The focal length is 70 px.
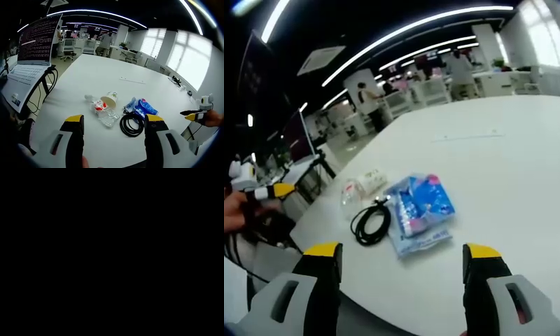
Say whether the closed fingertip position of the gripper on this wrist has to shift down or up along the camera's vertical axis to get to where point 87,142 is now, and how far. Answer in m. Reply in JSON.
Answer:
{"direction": "down", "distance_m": 0.151}

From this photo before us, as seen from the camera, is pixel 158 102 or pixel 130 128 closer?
pixel 130 128

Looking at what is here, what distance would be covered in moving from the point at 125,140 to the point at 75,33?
3592mm

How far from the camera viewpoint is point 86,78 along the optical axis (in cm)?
48.7

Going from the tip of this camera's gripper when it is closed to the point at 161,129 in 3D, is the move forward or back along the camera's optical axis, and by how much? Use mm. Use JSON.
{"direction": "back", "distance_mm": 69}

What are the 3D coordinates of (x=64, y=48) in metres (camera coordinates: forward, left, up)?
(2.077, 1.856, 1.306)

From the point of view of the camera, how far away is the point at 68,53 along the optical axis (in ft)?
8.208

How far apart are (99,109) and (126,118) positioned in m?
0.126

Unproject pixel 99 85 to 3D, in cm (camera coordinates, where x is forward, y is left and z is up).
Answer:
(46.5, 9.5, -1.4)

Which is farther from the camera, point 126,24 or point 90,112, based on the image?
point 126,24

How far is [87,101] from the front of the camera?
1.104 ft

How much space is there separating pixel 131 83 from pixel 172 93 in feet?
1.954

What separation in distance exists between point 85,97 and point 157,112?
37.8 cm

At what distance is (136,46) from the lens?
480.5 centimetres

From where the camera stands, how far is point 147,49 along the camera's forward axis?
3.810 m

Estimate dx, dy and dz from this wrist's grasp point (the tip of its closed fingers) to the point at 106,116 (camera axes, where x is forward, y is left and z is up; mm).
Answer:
(157, 30, -87)

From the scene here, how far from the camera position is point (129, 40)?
5.912m

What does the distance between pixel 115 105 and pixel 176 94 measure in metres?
0.958

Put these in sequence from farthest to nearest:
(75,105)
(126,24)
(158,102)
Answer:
1. (126,24)
2. (158,102)
3. (75,105)

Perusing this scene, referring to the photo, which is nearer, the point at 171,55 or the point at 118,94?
the point at 118,94

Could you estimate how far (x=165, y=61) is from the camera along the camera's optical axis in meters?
2.504

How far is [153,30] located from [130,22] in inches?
70.15

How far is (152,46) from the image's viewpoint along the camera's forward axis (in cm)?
332.7

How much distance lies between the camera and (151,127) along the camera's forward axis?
0.063m

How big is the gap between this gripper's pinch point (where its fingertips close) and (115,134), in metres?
0.183

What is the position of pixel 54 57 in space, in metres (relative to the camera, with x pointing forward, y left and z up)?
(2.402, 2.766, 1.187)

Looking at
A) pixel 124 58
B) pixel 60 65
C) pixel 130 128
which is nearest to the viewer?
pixel 130 128
